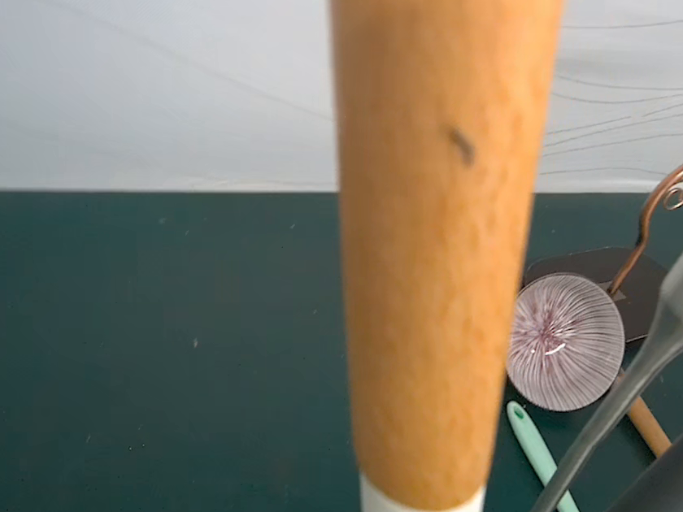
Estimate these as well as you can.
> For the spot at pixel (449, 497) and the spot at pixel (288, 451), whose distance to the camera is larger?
Of the spot at pixel (449, 497) and the spot at pixel (288, 451), the camera is farther from the spot at pixel (288, 451).
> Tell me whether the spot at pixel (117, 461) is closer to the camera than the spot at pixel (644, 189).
Yep
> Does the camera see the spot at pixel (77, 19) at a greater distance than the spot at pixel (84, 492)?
Yep
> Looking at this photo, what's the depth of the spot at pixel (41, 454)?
The distance from the camera to the spot at pixel (41, 454) is 37.7 centimeters.
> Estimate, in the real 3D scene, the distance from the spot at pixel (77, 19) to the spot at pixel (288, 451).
Taking depth into account, the spot at pixel (77, 19) and the spot at pixel (288, 451) are 34.0 centimeters apart.
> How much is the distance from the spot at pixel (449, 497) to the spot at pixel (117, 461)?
The actual distance between the spot at pixel (449, 497) and the spot at pixel (117, 461) is close to 36.7 centimeters.
